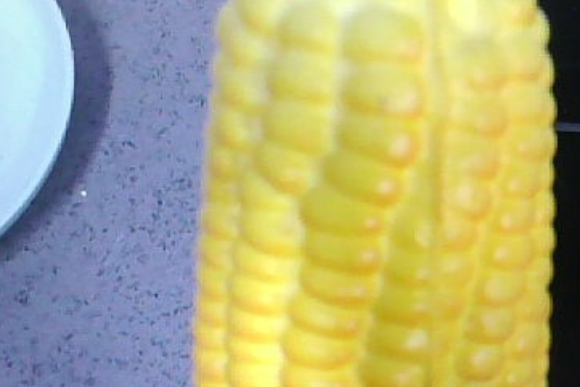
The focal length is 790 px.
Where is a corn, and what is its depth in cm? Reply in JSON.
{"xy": [376, 217], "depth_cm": 8.3}
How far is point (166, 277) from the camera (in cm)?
32.2
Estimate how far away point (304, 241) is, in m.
0.084
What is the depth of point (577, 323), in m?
0.322
